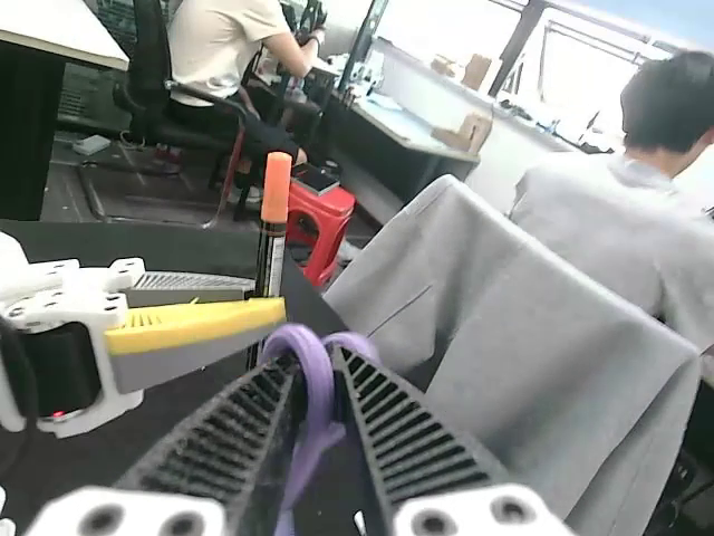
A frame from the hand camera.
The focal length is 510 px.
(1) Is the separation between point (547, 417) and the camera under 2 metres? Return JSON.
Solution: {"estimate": true}
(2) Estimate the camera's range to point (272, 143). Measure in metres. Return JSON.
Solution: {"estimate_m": 1.901}
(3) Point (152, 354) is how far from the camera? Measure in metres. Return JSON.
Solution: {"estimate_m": 0.198}
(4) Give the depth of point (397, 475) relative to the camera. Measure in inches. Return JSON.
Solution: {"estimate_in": 3.5}
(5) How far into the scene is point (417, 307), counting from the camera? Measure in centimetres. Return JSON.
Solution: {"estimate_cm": 83.1}
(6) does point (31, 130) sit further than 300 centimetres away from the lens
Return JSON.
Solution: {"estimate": false}
